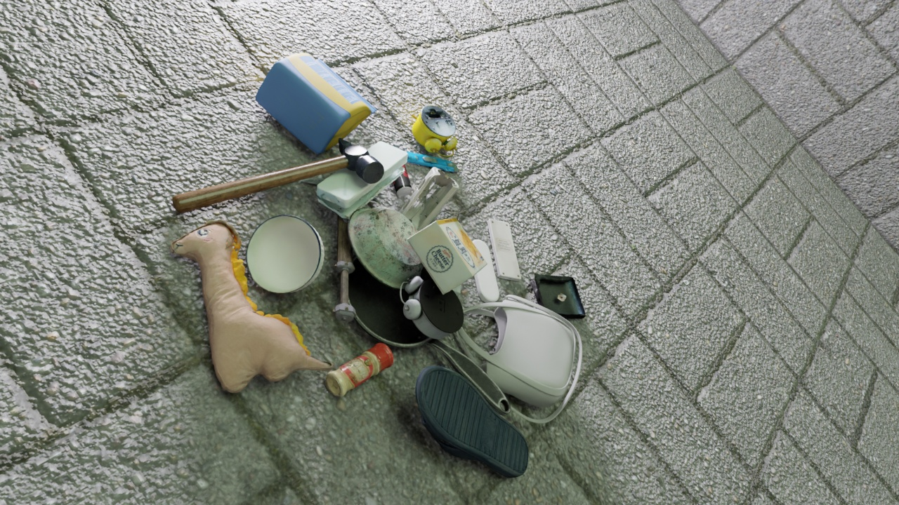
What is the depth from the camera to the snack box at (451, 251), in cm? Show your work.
Edge pixels: (427, 225), (465, 281)
Physical size across the line of sight ≈ 11.2 cm
Apparent size = √((465 − 427)² + (281 − 225)²) = 68 px
Focal length ≈ 640 px
Depth = focal length × physical size ÷ apparent size = 640 × 11.2 ÷ 68 = 105.4 cm
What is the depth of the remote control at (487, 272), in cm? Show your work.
Edge pixels: (476, 239), (490, 302)
Physical size across the line of sight ≈ 12.3 cm
Apparent size = √((490 − 476)² + (302 − 239)²) = 65 px
Depth = focal length × physical size ÷ apparent size = 640 × 12.3 ÷ 65 = 121.1 cm
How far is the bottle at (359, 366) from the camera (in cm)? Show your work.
Edge pixels: (327, 389), (390, 350)
Physical size across the line of sight ≈ 11.2 cm
Apparent size = √((390 − 327)² + (389 − 350)²) = 74 px
Depth = focal length × physical size ÷ apparent size = 640 × 11.2 ÷ 74 = 96.9 cm
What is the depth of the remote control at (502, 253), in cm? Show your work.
Edge pixels: (496, 220), (510, 280)
Physical size across the line of sight ≈ 12.4 cm
Apparent size = √((510 − 496)² + (280 − 220)²) = 62 px
Depth = focal length × physical size ÷ apparent size = 640 × 12.4 ÷ 62 = 128.0 cm
